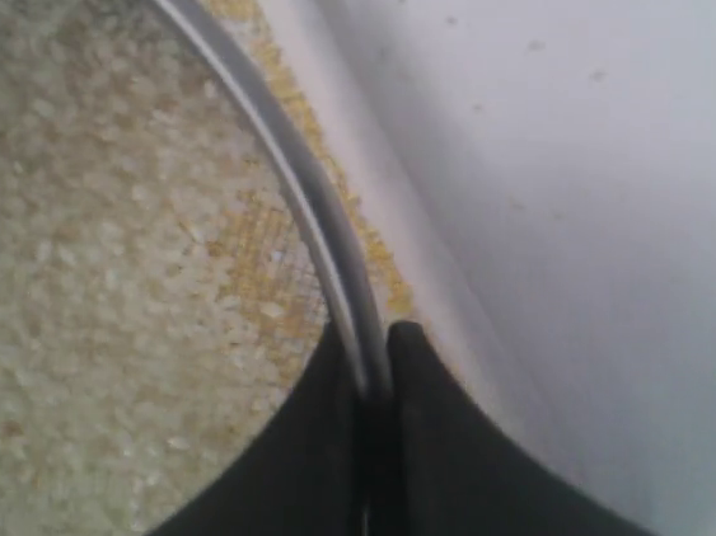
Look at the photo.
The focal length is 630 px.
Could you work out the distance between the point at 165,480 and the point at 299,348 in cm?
4.6 centimetres
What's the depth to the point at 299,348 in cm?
14.3 centimetres
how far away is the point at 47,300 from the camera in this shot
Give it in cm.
14.9 centimetres
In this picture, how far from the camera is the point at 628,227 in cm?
14.6 centimetres
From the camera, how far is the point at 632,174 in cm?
14.3 centimetres
